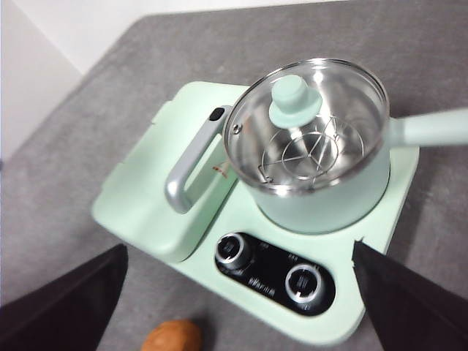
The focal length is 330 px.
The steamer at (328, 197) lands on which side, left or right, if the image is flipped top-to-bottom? right
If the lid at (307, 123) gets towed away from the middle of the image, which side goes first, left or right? right
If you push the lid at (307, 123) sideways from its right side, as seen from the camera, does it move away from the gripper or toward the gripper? toward the gripper
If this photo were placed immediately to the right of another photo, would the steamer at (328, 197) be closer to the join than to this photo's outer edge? no
